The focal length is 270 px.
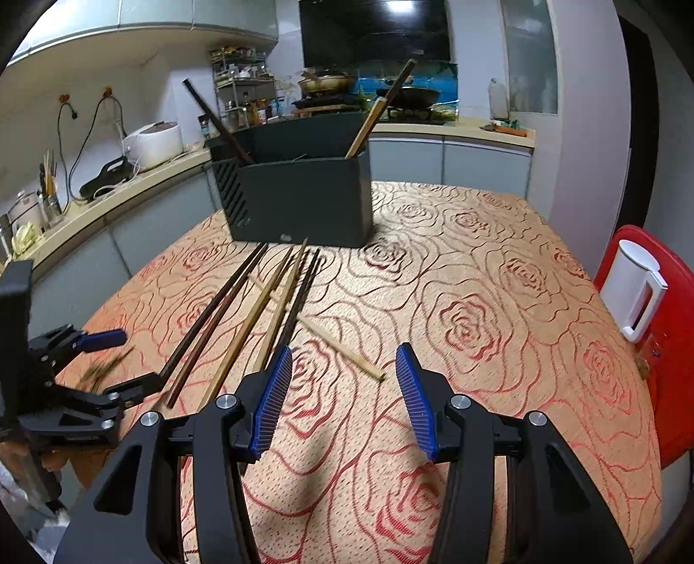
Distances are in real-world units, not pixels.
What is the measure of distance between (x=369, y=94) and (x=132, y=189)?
138.4cm

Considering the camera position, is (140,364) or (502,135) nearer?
(140,364)

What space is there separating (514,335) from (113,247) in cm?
87.8

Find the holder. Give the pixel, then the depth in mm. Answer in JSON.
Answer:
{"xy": [297, 203], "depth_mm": 317}

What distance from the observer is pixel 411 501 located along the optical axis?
10.9 cm

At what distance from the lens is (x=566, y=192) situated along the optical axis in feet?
2.074

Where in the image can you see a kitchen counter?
[106, 203]

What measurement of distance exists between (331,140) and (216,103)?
1.412 metres

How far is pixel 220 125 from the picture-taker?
0.260 meters

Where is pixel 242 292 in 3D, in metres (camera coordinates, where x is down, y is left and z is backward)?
(0.011, 0.113, -0.278)

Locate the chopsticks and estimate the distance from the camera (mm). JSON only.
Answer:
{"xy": [258, 304], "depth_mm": 250}

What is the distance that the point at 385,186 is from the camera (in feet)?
1.745

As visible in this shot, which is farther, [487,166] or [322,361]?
[487,166]

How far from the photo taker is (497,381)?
16.6 cm

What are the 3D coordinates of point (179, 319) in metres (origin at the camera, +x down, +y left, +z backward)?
(0.039, 0.180, -0.248)

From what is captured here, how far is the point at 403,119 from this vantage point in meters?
1.084

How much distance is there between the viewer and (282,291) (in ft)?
0.900

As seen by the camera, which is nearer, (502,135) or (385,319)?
(385,319)

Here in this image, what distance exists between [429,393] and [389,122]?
1.181 m

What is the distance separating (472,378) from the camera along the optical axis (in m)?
0.172

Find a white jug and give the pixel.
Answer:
(635, 287)
